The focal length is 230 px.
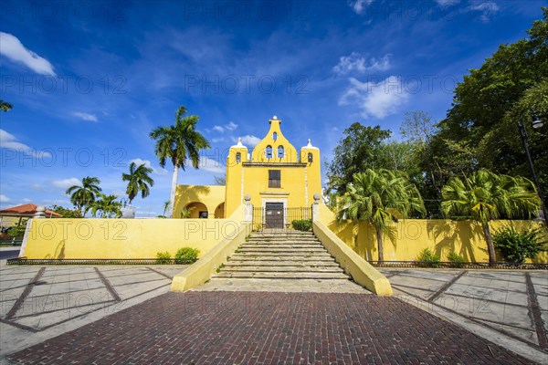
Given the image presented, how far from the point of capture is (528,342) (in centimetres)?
368

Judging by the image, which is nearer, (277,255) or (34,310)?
(34,310)

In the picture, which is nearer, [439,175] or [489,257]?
[489,257]

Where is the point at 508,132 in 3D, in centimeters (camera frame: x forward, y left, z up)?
(1243, -1251, 266)

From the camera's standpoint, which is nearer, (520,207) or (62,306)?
(62,306)

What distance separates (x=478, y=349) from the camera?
3375 millimetres

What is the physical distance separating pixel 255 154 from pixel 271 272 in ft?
39.7

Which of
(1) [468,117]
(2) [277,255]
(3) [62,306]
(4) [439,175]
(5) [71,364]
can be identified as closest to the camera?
(5) [71,364]

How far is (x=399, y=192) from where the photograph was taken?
1210 cm

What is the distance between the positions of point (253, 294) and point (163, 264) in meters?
7.99

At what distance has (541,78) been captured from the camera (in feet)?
43.7

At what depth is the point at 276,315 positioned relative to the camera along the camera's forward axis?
4.68 m

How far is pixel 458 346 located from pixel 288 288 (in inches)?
162

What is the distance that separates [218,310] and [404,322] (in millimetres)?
3659

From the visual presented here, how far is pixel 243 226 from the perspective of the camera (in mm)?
11672

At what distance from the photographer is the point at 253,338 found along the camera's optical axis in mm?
3682

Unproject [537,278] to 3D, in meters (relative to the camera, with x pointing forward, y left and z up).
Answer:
(8.60, -9.74, -3.56)

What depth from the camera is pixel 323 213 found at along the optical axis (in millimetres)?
12906

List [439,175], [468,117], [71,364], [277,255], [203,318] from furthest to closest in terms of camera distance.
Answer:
[439,175], [468,117], [277,255], [203,318], [71,364]

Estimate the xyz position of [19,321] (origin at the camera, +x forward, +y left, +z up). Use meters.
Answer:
(4.52, 4.94, -2.70)

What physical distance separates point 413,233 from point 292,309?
10.5 metres

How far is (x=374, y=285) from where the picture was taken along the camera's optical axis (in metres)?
6.21

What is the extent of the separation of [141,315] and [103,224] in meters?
10.6
